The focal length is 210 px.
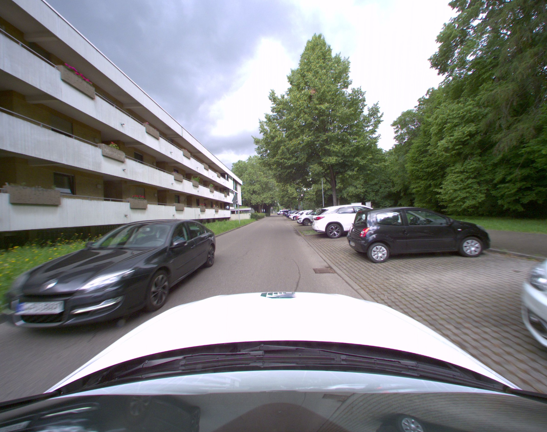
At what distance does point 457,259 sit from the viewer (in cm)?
539

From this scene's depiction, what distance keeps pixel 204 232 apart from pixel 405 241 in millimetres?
5530

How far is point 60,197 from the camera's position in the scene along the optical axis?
29.3 feet

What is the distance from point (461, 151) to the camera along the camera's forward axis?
1555 cm

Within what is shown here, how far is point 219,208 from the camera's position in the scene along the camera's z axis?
3857 centimetres

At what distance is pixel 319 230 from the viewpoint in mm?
11157

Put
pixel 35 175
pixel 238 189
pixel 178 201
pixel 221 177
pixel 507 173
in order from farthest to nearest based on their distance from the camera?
1. pixel 238 189
2. pixel 221 177
3. pixel 178 201
4. pixel 507 173
5. pixel 35 175

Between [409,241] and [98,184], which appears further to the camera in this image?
[98,184]

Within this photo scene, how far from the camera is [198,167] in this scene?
25.0m

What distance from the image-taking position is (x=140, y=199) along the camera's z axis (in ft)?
46.6

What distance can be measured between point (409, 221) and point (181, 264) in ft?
22.5

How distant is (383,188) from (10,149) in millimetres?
45034

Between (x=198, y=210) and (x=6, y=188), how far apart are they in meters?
17.0

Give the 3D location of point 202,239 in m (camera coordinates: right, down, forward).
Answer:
(-1.84, 0.60, 5.52)

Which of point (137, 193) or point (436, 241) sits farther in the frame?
point (137, 193)

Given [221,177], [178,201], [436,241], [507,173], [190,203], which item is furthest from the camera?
[221,177]

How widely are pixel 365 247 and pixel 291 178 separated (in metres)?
9.99

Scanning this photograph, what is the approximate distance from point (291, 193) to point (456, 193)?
2266cm

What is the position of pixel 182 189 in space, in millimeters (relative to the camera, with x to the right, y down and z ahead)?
(-8811, -2545, 20399)

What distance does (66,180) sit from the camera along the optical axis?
36.4 feet

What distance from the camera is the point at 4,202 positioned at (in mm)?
7164

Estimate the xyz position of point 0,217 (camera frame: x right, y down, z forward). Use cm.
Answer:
(-896, 4, 701)
